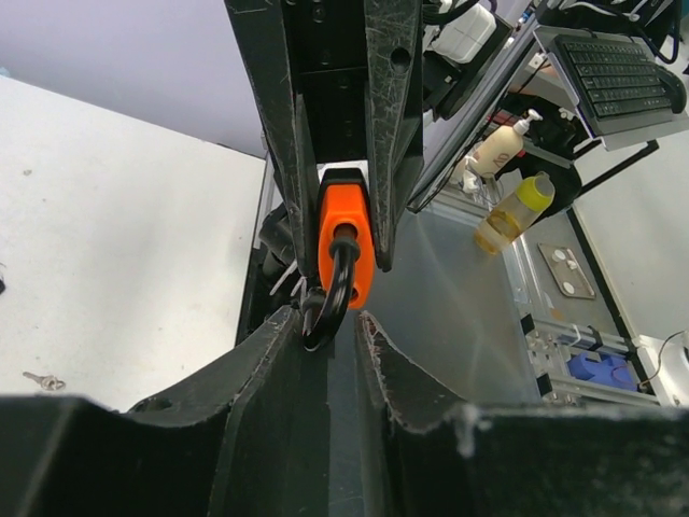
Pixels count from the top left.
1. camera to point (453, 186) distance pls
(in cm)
109.5
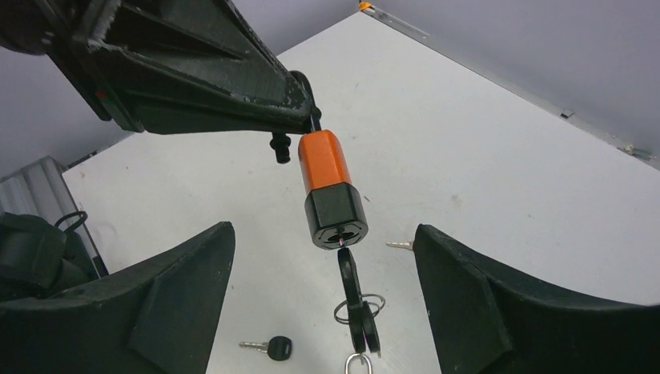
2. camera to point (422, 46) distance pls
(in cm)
72.1
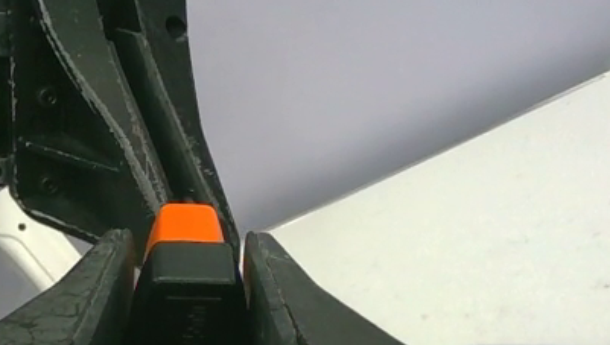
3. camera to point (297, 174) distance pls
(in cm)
92.2
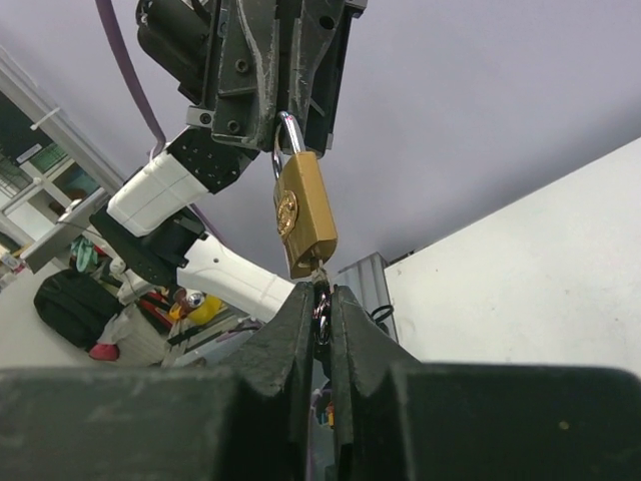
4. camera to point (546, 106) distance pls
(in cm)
69.5
